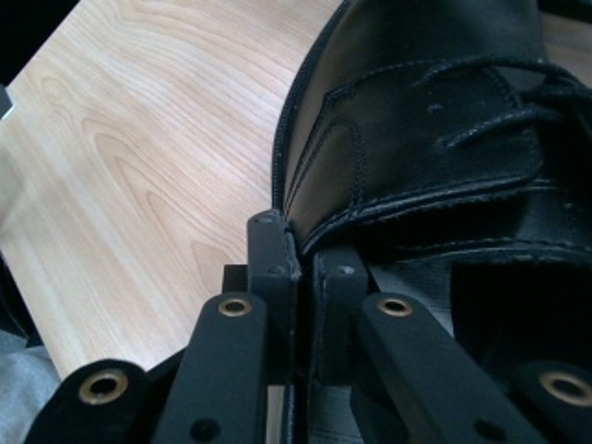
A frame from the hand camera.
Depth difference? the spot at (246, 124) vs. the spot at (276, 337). about 0.183m
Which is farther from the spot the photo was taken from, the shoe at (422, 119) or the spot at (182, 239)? the spot at (182, 239)
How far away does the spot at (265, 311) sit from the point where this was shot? about 0.072m
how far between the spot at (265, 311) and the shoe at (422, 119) about 0.059m
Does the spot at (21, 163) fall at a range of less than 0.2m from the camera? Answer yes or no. no
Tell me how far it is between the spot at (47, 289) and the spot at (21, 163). about 0.139m
